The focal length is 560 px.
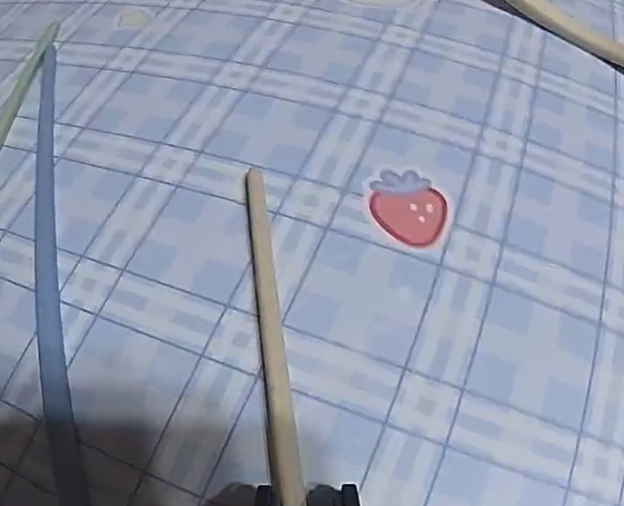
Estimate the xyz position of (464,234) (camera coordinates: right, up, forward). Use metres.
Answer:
(0.046, 0.007, 0.165)

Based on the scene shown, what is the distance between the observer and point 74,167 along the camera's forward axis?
0.185 m

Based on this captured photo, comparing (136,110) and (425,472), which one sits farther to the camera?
(136,110)

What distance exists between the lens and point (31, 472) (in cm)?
12.5

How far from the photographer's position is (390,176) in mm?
178

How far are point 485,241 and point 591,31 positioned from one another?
0.468ft

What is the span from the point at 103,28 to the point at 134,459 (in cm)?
20.0

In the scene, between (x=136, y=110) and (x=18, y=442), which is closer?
(x=18, y=442)

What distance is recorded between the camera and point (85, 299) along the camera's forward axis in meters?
0.155

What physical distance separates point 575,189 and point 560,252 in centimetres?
3.0

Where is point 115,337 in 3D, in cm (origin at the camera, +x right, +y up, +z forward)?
(-5.5, -2.2, 14.7)

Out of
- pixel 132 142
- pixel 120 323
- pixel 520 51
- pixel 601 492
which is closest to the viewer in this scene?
pixel 601 492

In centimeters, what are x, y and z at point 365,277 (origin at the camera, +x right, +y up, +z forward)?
(1.5, -0.7, 15.7)

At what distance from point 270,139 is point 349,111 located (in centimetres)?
3.1

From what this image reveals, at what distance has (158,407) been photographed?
136 mm

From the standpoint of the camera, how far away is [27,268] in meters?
0.161

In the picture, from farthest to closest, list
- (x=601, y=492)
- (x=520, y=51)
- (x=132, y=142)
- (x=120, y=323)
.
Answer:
(x=520, y=51) → (x=132, y=142) → (x=120, y=323) → (x=601, y=492)

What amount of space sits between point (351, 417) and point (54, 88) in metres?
0.182

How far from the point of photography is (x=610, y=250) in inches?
6.41

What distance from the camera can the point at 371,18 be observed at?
23.2 centimetres

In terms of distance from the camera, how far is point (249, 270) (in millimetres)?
159

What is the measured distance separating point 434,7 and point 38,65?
180 mm

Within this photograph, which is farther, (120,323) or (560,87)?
(560,87)
